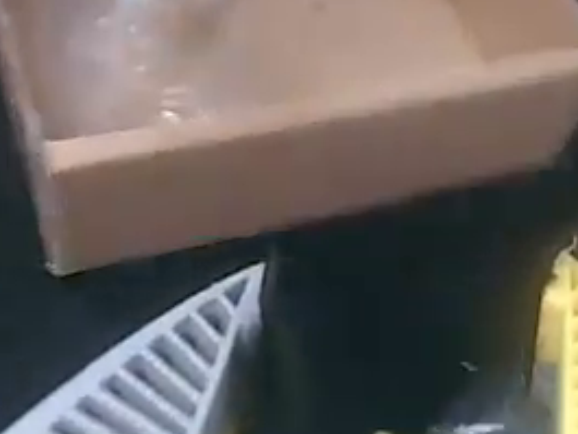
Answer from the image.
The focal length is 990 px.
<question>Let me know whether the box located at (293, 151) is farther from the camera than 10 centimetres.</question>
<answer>yep</answer>
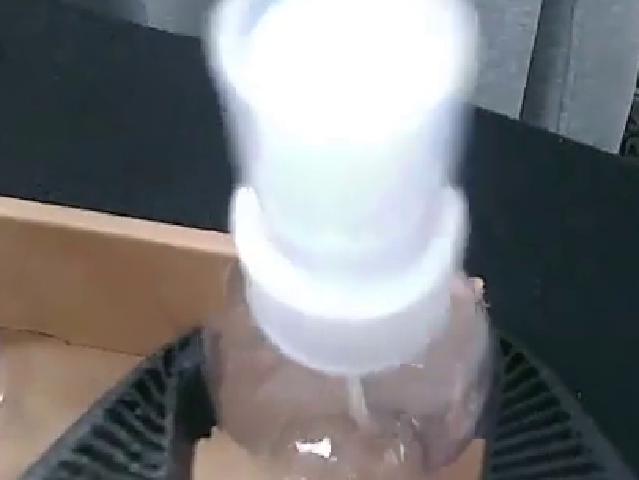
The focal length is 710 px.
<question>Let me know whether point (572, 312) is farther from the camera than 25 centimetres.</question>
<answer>nope</answer>
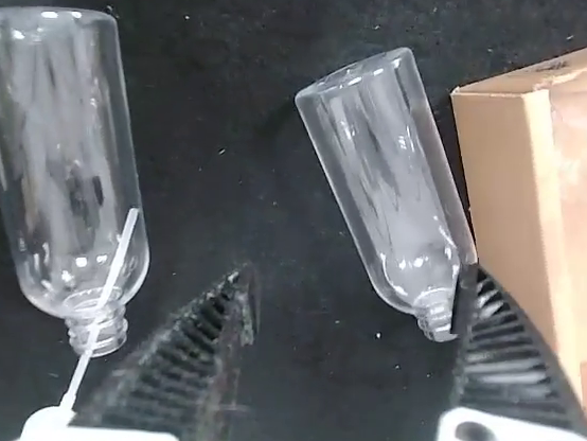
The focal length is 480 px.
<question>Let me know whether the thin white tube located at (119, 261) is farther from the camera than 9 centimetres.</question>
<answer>yep</answer>
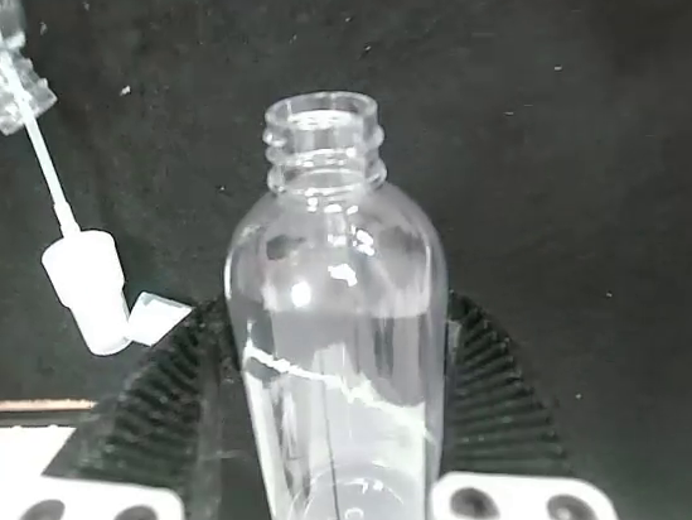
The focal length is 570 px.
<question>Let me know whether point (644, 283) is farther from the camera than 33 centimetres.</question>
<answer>nope</answer>
